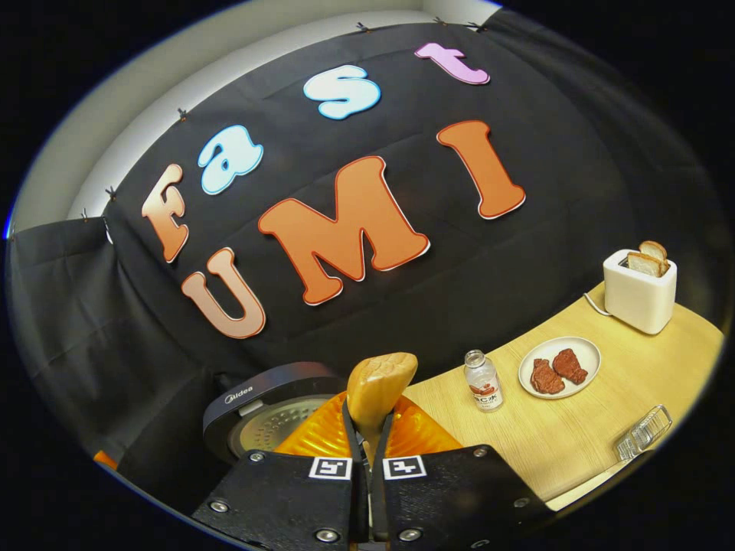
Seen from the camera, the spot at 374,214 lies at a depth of 578 mm.
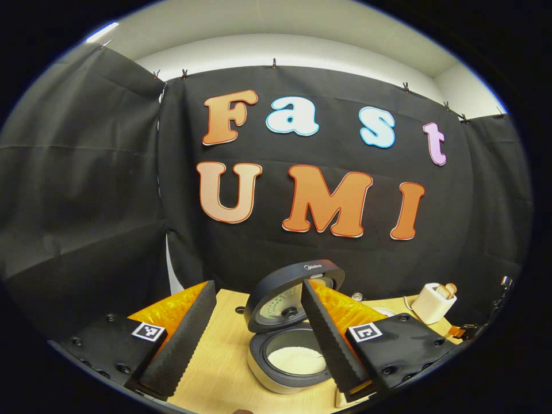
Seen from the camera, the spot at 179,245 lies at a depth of 918 mm.
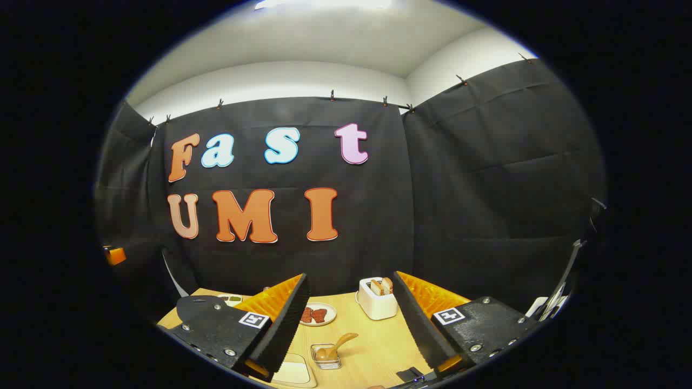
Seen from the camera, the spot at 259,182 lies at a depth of 807 mm.
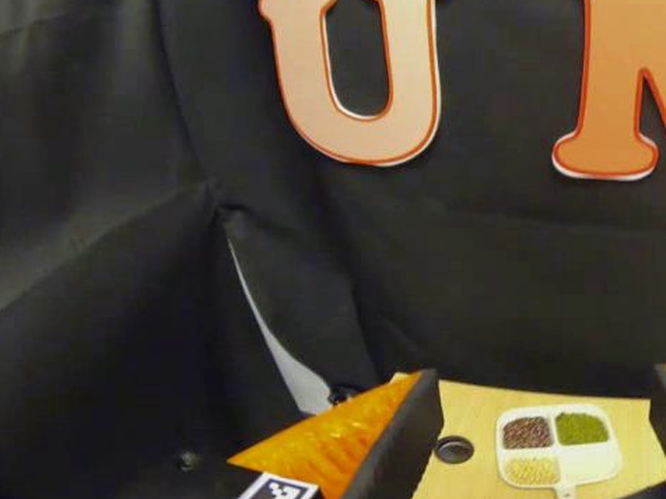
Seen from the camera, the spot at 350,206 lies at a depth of 720 mm.
